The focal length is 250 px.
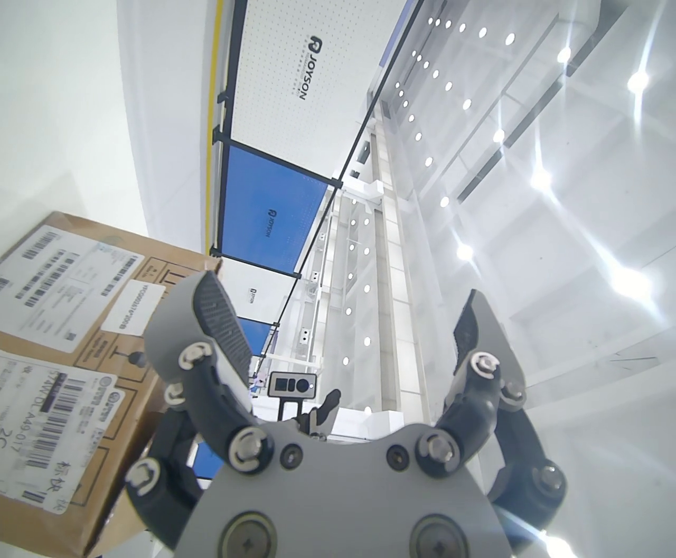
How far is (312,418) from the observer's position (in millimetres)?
259

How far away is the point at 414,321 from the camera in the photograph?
5711 mm

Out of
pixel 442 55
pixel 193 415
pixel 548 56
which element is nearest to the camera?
pixel 193 415

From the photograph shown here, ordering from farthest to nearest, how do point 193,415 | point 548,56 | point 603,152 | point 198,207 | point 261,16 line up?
point 548,56 > point 603,152 > point 198,207 > point 261,16 > point 193,415

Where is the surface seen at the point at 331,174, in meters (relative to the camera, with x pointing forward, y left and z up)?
(2.339, 0.122, 0.972)

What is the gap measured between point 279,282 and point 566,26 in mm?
6187

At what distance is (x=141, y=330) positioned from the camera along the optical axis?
19.4 cm

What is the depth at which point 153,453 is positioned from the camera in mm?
69

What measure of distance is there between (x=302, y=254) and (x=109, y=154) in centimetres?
283.5

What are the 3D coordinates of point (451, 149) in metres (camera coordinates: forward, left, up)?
(5.761, -2.475, 3.008)

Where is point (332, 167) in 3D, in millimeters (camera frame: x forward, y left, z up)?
(2289, 110, 1020)

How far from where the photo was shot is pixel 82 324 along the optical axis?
0.181 m

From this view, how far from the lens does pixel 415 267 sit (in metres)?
6.104

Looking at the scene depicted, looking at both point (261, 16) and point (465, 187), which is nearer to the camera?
point (261, 16)

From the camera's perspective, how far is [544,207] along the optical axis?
391.2 centimetres

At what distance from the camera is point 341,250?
7919 millimetres

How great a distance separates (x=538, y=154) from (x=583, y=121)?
74.4 centimetres

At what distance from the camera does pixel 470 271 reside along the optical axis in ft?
16.035

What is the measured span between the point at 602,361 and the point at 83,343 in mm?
4514

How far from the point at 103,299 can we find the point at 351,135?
2.253 meters

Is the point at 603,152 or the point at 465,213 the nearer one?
the point at 603,152

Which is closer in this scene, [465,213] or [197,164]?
[197,164]

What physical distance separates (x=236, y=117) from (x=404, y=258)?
507.9 cm
